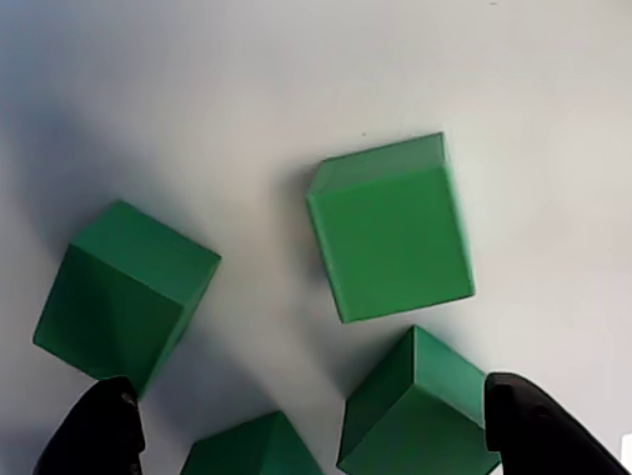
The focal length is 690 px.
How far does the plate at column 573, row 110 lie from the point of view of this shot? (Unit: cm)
approximately 10.5 cm
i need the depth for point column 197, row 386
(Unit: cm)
approximately 13.2 cm
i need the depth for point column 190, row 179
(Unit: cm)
approximately 11.7 cm
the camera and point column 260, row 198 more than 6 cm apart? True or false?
true
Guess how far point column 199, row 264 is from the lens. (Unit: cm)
approximately 11.3 cm
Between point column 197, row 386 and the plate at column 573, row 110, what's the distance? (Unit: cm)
approximately 8.8 cm
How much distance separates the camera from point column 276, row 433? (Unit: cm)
approximately 12.3 cm
